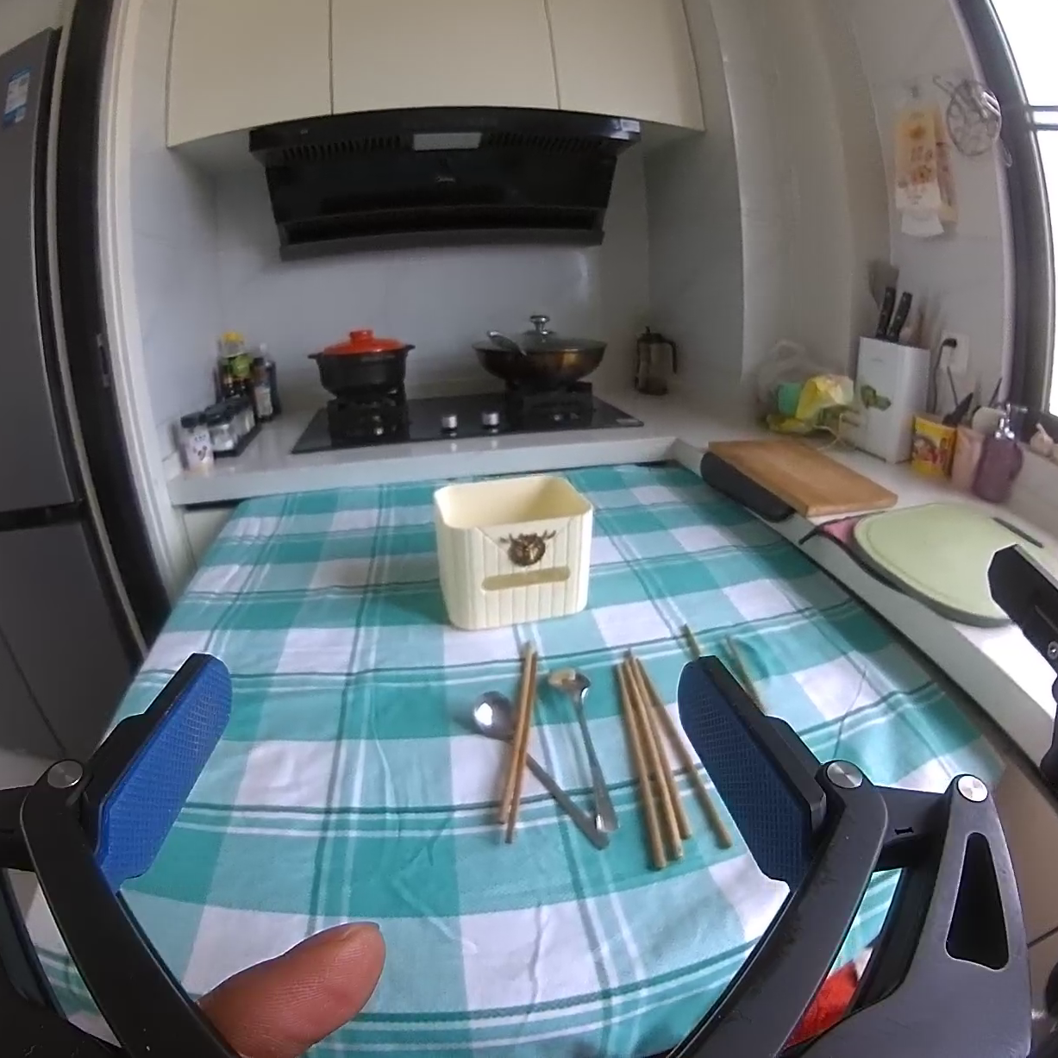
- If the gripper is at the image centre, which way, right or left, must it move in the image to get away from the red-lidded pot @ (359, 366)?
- Right
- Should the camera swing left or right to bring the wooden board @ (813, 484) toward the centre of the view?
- Right
